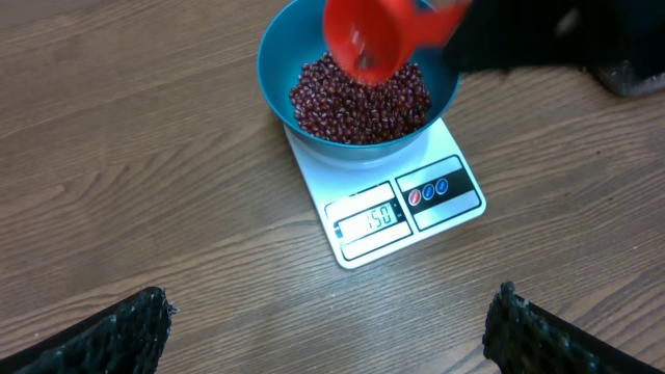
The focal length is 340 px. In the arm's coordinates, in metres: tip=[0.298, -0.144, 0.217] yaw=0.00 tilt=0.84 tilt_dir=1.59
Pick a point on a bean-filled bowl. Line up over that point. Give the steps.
Bean-filled bowl: pixel (356, 121)
Spot straight below the gripper: (337, 318)
Gap right in the picture ≈ 0.018 m
Gap up in the picture ≈ 0.165 m
Picture right, in the arm's axes = (cos(yaw), sin(yaw)) = (cos(0.00), sin(0.00)) = (1.000, 0.000)
Picture up, in the arm's axes = (-sin(yaw), cos(yaw)) = (0.000, 1.000)
Move = gap right × picture right + gap up × picture up = 0.018 × (1.000, 0.000) + 0.165 × (0.000, 1.000) = (0.018, 0.165) m
Goal = tip + move = (0.298, -0.144) + (0.018, 0.165) = (0.316, 0.021) m
Length of the move = √(0.018² + 0.165²) = 0.166 m
Lined up already (within 0.02 m)? 0.166 ≥ 0.02, so no
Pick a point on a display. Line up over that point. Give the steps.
Display: pixel (377, 218)
Spot straight below the gripper: (337, 318)
Gap right in the picture ≈ 0.038 m
Gap up in the picture ≈ 0.087 m
Picture right, in the arm's axes = (cos(yaw), sin(yaw)) = (cos(0.00), sin(0.00)) = (1.000, 0.000)
Picture up, in the arm's axes = (-sin(yaw), cos(yaw)) = (0.000, 1.000)
Move = gap right × picture right + gap up × picture up = 0.038 × (1.000, 0.000) + 0.087 × (0.000, 1.000) = (0.038, 0.087) m
Goal = tip + move = (0.298, -0.144) + (0.038, 0.087) = (0.336, -0.057) m
Length of the move = √(0.038² + 0.087²) = 0.095 m
Lined up already (within 0.02 m)? 0.095 ≥ 0.02, so no
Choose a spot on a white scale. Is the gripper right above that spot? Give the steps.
White scale: pixel (393, 198)
Spot straight below the gripper: (337, 318)
Gap right in the picture ≈ 0.053 m
Gap up in the picture ≈ 0.106 m
Picture right, in the arm's axes = (cos(yaw), sin(yaw)) = (cos(0.00), sin(0.00)) = (1.000, 0.000)
Picture up, in the arm's axes = (-sin(yaw), cos(yaw)) = (0.000, 1.000)
Move = gap right × picture right + gap up × picture up = 0.053 × (1.000, 0.000) + 0.106 × (0.000, 1.000) = (0.053, 0.106) m
Goal = tip + move = (0.298, -0.144) + (0.053, 0.106) = (0.351, -0.038) m
Length of the move = √(0.053² + 0.106²) = 0.119 m
Lined up (within 0.02 m)? 0.119 ≥ 0.02, so no
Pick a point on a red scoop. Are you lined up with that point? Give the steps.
Red scoop: pixel (375, 29)
Spot straight below the gripper: (337, 318)
Gap right in the picture ≈ 0.026 m
Gap up in the picture ≈ 0.169 m
Picture right, in the arm's axes = (cos(yaw), sin(yaw)) = (cos(0.00), sin(0.00)) = (1.000, 0.000)
Picture up, in the arm's axes = (-sin(yaw), cos(yaw)) = (0.000, 1.000)
Move = gap right × picture right + gap up × picture up = 0.026 × (1.000, 0.000) + 0.169 × (0.000, 1.000) = (0.026, 0.169) m
Goal = tip + move = (0.298, -0.144) + (0.026, 0.169) = (0.324, 0.025) m
Length of the move = √(0.026² + 0.169²) = 0.171 m
Lined up (within 0.02 m)? 0.171 ≥ 0.02, so no
